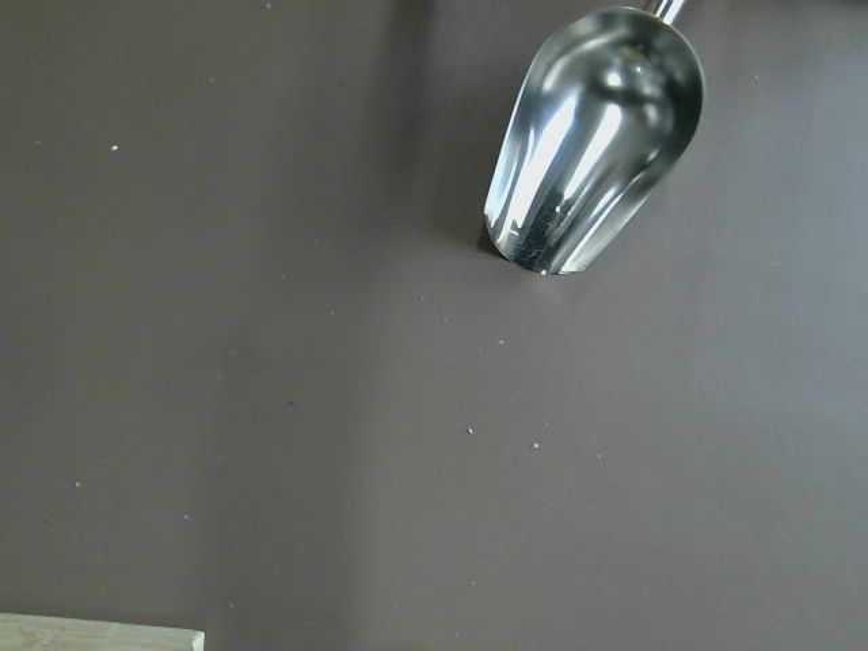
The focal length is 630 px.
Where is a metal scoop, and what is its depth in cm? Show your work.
Location: (606, 109)
Endpoints: (515, 104), (676, 158)
Size in pixels = √((676 - 515)² + (158 - 104)²) = 170 px
Physical size ≈ 9.4 cm
Depth = focal length · physical size / size in pixels = 630 · 9.4 / 170 = 34.8 cm
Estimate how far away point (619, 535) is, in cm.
36.8
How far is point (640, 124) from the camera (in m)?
0.354
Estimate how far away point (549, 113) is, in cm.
35.0
